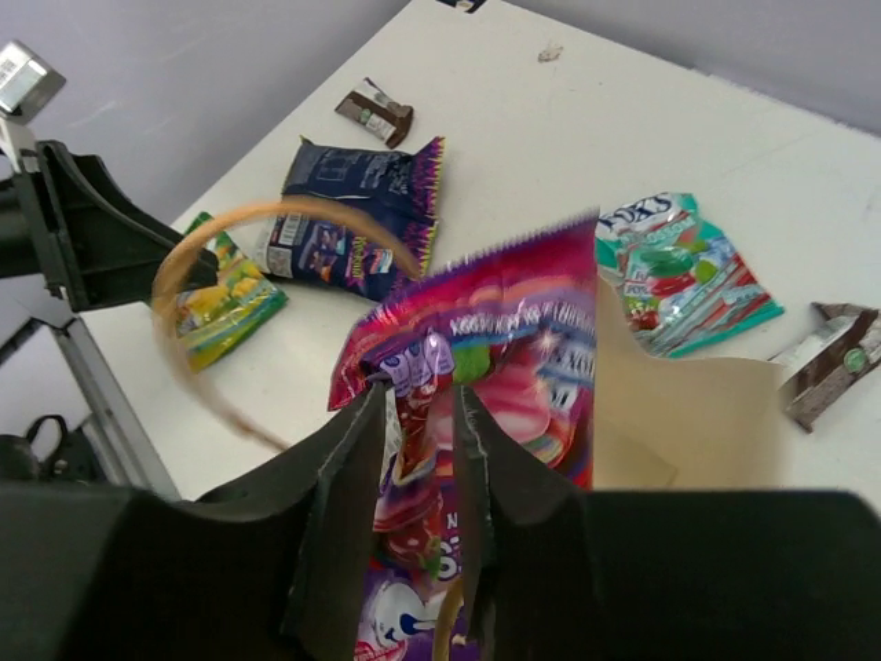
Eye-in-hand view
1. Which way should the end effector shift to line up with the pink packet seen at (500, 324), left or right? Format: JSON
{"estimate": "right"}
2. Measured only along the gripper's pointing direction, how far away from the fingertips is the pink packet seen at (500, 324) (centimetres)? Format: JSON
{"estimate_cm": 2.3}
